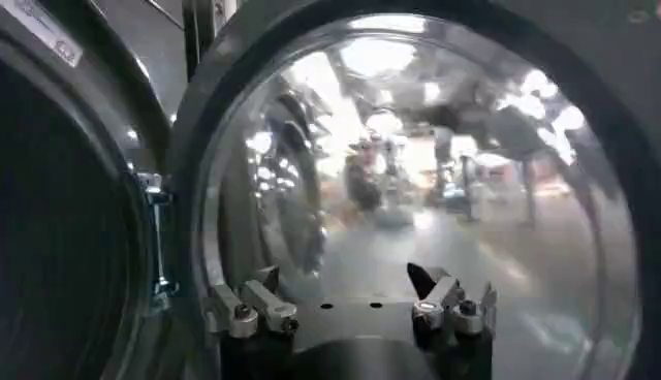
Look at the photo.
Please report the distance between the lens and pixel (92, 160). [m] 0.370 m
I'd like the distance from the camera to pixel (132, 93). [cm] 40.3 cm
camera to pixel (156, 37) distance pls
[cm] 45.5 cm
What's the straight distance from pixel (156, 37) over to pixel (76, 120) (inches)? 6.8 in
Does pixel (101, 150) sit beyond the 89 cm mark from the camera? no
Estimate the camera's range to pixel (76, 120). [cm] 35.2 cm
